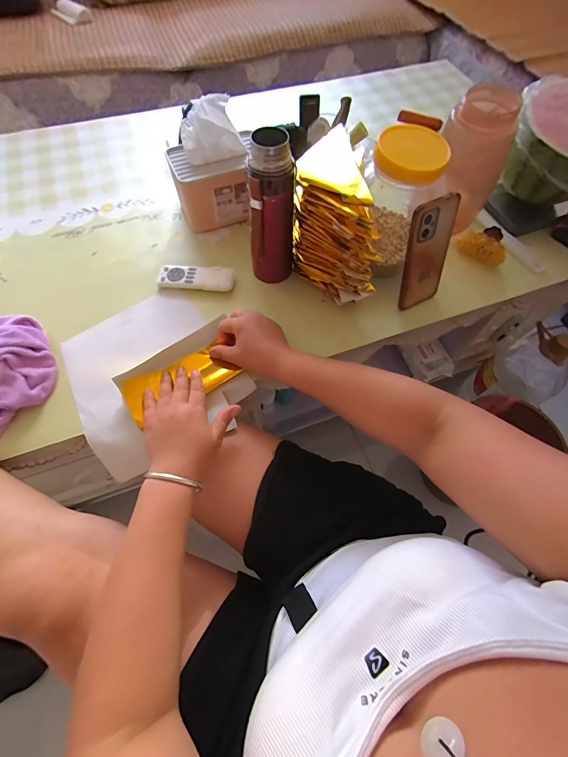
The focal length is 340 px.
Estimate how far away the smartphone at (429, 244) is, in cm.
49.6
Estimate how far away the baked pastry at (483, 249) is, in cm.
59.1
